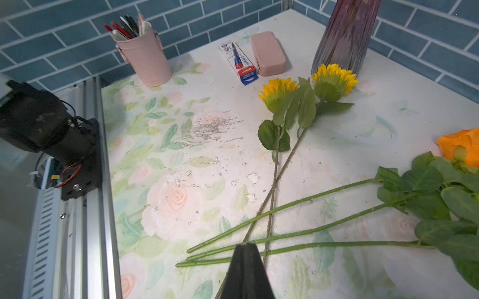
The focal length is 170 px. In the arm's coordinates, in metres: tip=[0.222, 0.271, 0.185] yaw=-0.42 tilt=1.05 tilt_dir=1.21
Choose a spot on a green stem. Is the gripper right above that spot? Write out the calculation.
Green stem: at (311, 197)
Where the gripper would land: (255, 265)
Error right in the picture ≈ 0.093 m
Error up in the picture ≈ 0.085 m
Picture right, in the arm's axes = (cos(yaw), sin(yaw)) = (cos(-0.42), sin(-0.42)) = (0.913, -0.408)
Picture up, in the arm's axes = (-sin(yaw), cos(yaw)) = (0.408, 0.913)
Move = error right × picture right + error up × picture up = 0.093 × (0.913, -0.408) + 0.085 × (0.408, 0.913) = (0.120, 0.040) m
Target = tip + move = (0.222, 0.271) + (0.120, 0.040) = (0.342, 0.311) m
Length of the move = √(0.120² + 0.040²) = 0.126 m
Lined up (within 0.02 m)? 0.126 ≥ 0.02, so no
